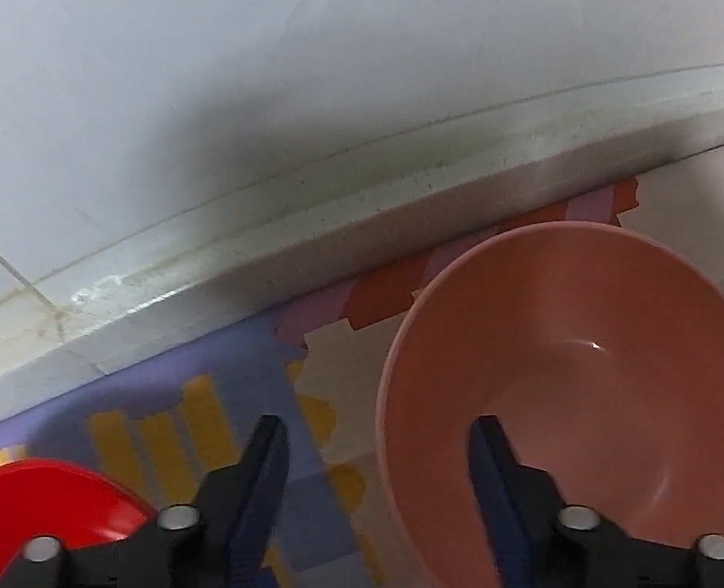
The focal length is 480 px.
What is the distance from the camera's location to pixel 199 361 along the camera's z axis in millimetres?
173

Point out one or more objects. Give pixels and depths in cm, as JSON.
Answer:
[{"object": "pink bowl", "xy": [580, 399], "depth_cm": 15.3}, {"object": "red bowl", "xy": [46, 504], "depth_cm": 10.9}]

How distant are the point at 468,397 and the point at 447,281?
40mm

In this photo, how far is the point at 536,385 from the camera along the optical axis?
0.510 ft

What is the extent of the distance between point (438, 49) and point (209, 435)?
0.495 ft

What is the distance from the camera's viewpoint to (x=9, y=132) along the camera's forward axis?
93mm

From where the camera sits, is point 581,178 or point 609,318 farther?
point 581,178

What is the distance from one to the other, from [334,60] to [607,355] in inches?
5.21

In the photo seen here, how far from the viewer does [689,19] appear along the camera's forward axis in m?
0.15

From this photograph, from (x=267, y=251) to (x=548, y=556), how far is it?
0.415 feet

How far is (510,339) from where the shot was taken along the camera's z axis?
0.15 metres

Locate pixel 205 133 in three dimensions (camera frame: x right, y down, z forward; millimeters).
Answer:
(-44, -45, 125)

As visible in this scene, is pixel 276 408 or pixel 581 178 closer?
pixel 276 408

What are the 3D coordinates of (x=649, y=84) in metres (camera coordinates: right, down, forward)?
(0.130, -0.097, 0.176)

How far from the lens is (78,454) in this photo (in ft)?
0.52

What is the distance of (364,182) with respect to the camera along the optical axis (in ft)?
0.54

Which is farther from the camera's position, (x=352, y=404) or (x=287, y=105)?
(x=352, y=404)

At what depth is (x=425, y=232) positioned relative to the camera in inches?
7.11
